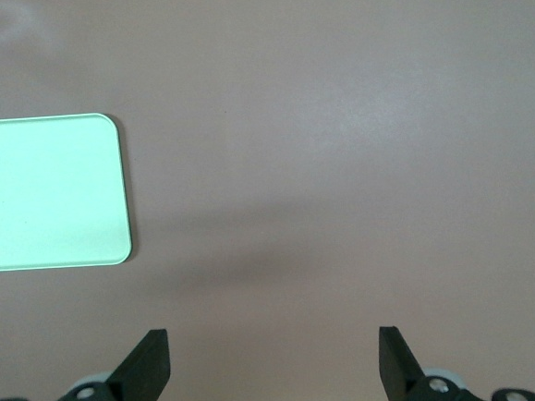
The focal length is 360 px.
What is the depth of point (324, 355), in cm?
65.5
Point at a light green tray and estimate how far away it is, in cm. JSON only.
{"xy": [62, 189], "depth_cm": 62.5}
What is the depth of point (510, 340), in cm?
64.3
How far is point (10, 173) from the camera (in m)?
0.622
